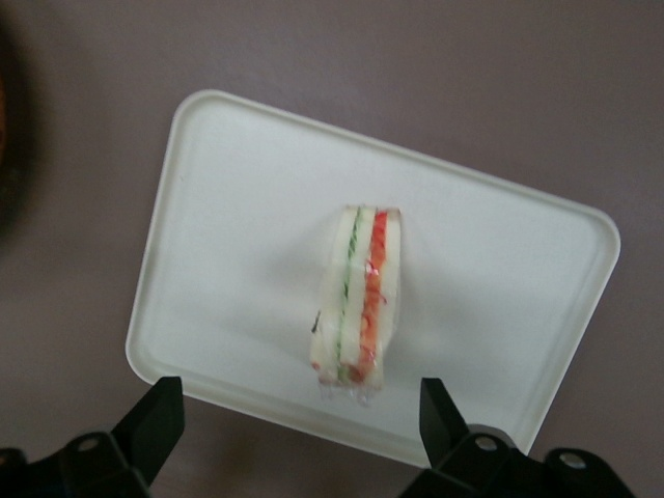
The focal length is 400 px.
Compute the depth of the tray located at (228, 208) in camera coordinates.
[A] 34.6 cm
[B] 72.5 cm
A

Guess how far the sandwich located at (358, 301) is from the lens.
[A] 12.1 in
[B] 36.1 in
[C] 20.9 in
A

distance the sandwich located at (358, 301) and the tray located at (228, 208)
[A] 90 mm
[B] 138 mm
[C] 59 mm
B

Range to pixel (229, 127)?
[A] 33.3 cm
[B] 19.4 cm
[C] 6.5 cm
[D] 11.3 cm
A

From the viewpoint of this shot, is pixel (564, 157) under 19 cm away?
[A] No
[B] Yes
A

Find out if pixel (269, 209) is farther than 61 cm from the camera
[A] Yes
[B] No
B

